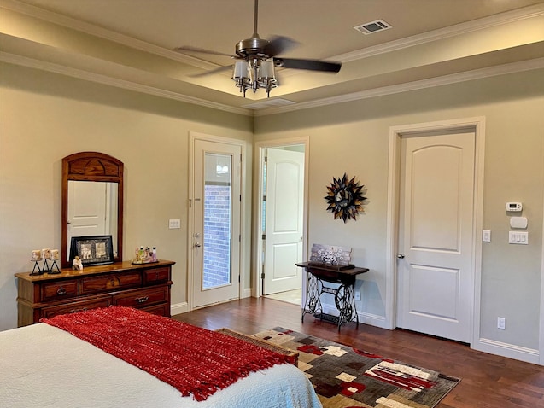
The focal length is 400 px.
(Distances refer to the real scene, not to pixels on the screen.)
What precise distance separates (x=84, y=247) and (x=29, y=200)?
0.68 meters

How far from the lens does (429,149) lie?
4.39 meters

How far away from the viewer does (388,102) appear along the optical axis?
15.1 ft

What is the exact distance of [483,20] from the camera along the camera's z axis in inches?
134

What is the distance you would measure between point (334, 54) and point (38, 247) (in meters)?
3.54

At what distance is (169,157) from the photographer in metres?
4.94

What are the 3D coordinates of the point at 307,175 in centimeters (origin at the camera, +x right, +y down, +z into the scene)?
(48, -38, 536)

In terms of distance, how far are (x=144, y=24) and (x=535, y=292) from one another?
4.25m

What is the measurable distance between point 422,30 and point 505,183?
1.62 meters

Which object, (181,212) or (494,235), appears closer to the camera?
(494,235)

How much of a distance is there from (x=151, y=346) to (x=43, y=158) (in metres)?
2.64

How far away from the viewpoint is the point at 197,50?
286 cm

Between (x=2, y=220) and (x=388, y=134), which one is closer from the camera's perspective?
(x=2, y=220)

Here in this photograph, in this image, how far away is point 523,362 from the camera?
12.0 ft

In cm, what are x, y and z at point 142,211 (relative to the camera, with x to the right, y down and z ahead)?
(-151, 8, 468)

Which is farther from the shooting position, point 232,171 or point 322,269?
point 232,171

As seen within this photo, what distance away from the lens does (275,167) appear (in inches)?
243

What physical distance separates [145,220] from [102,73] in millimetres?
1663

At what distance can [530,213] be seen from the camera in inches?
144

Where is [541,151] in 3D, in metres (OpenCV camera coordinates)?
(2.41, -0.47, 3.60)

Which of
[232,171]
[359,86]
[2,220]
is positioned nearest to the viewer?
[2,220]

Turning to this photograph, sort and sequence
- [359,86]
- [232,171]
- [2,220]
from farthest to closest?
[232,171]
[359,86]
[2,220]

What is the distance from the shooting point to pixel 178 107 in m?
5.04
